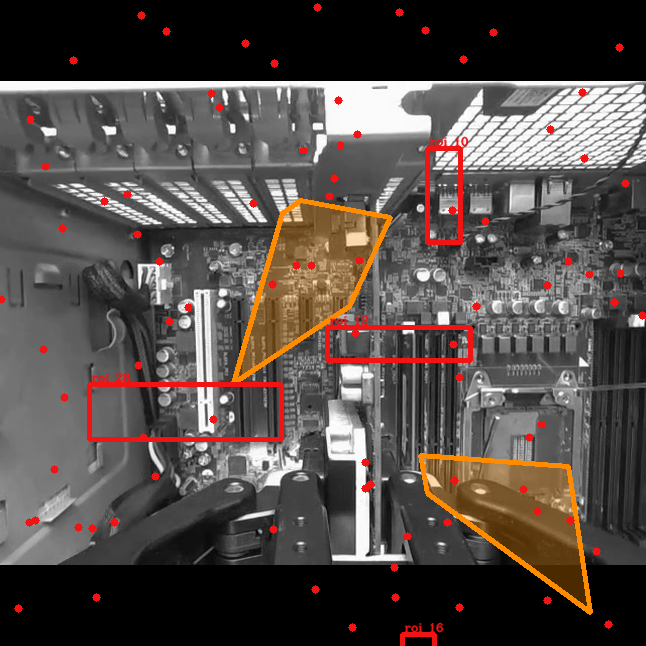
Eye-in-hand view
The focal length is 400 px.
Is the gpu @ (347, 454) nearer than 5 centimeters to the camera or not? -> No.
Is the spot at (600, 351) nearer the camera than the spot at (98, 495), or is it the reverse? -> The spot at (98, 495).
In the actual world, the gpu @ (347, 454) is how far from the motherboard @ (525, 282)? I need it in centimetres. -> 18.8 centimeters.
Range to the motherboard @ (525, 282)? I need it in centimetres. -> 24.7 centimeters.
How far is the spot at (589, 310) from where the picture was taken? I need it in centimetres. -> 24.3 centimeters.
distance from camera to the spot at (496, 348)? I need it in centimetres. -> 24.7 centimeters.
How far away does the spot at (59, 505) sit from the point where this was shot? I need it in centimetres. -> 16.7 centimeters.
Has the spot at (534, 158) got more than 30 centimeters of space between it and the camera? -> No.
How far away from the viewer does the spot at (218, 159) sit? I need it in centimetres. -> 13.5 centimeters.
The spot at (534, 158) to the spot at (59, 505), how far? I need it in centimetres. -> 26.6 centimeters.
